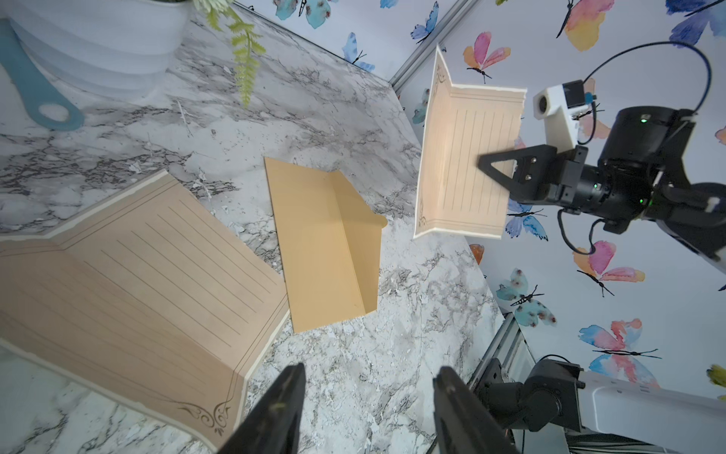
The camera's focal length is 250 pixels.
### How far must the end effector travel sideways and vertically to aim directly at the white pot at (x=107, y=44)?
left by 8in, then up by 5in

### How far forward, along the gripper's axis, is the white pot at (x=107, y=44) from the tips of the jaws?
approximately 7in

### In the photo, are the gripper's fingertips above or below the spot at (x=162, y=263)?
below

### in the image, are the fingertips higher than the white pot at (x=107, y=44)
no

